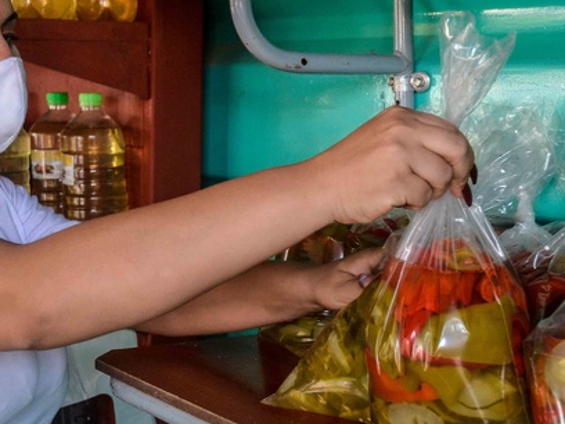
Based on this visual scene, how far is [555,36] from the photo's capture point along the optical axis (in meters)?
1.31

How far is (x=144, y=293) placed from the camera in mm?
955

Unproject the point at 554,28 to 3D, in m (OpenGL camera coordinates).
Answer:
(0.33, 0.22, -1.31)

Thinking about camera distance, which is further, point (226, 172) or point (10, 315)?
point (226, 172)

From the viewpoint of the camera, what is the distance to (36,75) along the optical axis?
6.77 feet

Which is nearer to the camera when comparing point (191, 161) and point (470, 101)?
point (470, 101)

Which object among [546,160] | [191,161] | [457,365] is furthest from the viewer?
[191,161]

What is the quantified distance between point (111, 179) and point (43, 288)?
1.02m

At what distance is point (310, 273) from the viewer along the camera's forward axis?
4.29ft

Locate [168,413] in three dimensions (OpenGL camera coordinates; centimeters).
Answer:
(-12, -21, -114)

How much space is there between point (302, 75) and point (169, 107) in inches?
10.6

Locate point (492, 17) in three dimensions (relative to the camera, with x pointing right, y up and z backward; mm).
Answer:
(268, 249, -1395)

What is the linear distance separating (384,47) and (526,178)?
1.67ft

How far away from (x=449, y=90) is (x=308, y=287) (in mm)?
386

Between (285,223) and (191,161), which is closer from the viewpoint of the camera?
(285,223)

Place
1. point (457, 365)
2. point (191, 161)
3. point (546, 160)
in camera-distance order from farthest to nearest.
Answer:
point (191, 161)
point (546, 160)
point (457, 365)

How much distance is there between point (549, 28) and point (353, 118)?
419 mm

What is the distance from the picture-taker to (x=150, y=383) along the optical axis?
1192 millimetres

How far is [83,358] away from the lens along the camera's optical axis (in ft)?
6.16

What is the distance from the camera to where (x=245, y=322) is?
1393 mm

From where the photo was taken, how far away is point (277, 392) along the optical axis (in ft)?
3.67

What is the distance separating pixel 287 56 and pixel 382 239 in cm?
26

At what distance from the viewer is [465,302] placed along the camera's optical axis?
3.01 ft
